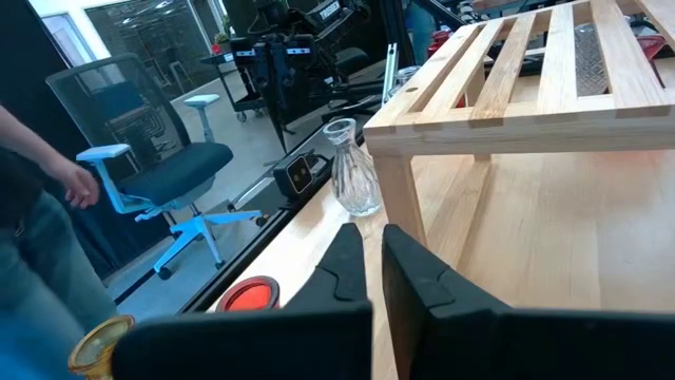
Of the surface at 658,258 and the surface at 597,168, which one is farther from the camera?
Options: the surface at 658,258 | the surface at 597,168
the surface at 597,168

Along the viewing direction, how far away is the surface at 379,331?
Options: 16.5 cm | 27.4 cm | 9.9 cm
27.4 cm

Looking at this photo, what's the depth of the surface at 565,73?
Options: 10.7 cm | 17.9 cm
17.9 cm

